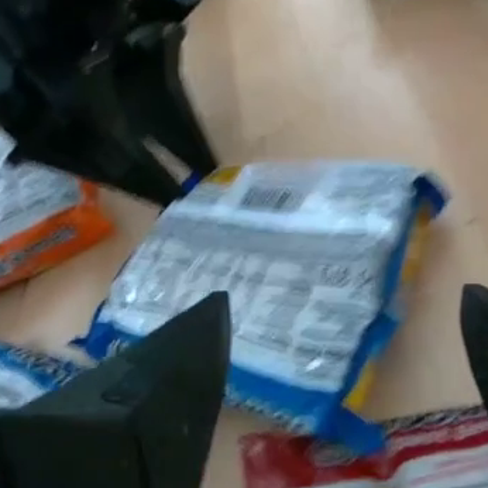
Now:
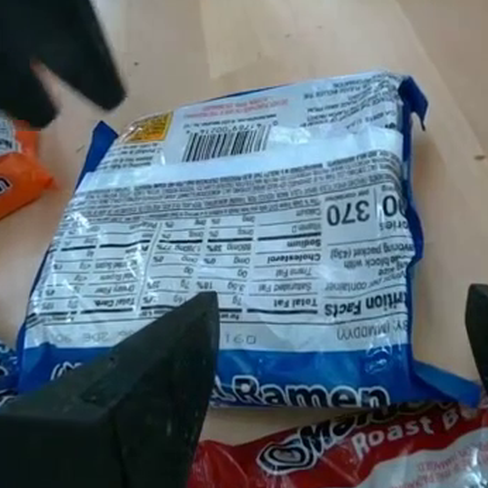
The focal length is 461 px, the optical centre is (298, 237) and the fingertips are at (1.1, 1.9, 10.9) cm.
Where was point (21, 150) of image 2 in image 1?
[85, 202]
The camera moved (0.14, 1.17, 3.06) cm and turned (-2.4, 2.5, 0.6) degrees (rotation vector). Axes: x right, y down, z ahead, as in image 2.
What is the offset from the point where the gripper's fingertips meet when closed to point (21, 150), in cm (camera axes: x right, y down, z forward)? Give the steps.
Match in image 1: (85, 202)
Lens distortion: small
Without the rotation = (85, 202) rotated by (2.4, -2.5, -0.6) degrees = (59, 184)
Disparity in x = 59 − 21 = 38 px
Pixels from centre = 59 − 298 = -239 px
Depth = (focal length × move right − pixels from centre × move ahead) ÷ disparity = (461 × 0.14 − (-239) × 3.06) ÷ 38 = (64.54 − (-731.34)) ÷ 38 = 795.88 ÷ 38 = 20.9 cm
Right of the camera ≈ -12.7 cm
Down from the camera ≈ -4.0 cm
From the fingertips = (right, down, depth) − fingertips = (-12.7, -4.0, 20.9) − (1.1, 1.9, 10.9) = (-13.8, -5.9, 10.0) cm
Between the fingers? no
